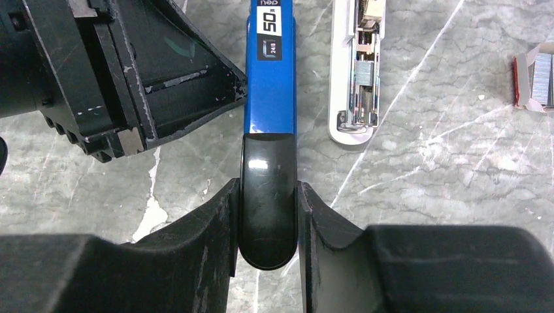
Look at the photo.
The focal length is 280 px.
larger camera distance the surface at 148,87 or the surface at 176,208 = surface at 176,208
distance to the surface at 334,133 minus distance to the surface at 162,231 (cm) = 9.8
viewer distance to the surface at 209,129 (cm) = 19.0
